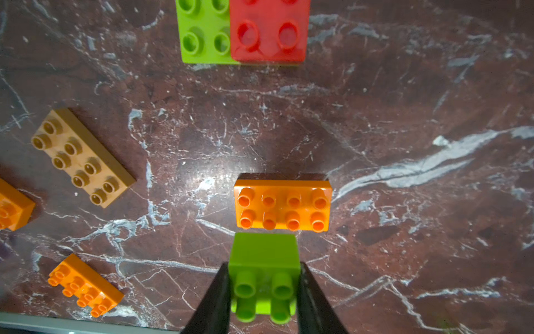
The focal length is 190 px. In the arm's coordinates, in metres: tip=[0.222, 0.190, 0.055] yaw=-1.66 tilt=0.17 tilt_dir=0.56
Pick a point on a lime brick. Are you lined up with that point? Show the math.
Lime brick: pixel (264, 254)
Where the gripper would land: (263, 271)
Error right in the image ≈ 0.000 m
Error up in the image ≈ 0.013 m
Image right, in the arm's axes = (cos(yaw), sin(yaw)) = (cos(-1.66), sin(-1.66)) = (-0.089, -0.996)
Image up, in the arm's axes = (-sin(yaw), cos(yaw)) = (0.996, -0.089)
Move = error right × image right + error up × image up = 0.000 × (-0.089, -0.996) + 0.013 × (0.996, -0.089) = (0.013, -0.001) m
New position = tip + move = (0.222, 0.190) + (0.013, -0.001) = (0.235, 0.189) m
Length of the move = √(0.013² + (-0.001)²) = 0.013 m
Lined up (within 0.02 m)? 0.013 < 0.02, so yes
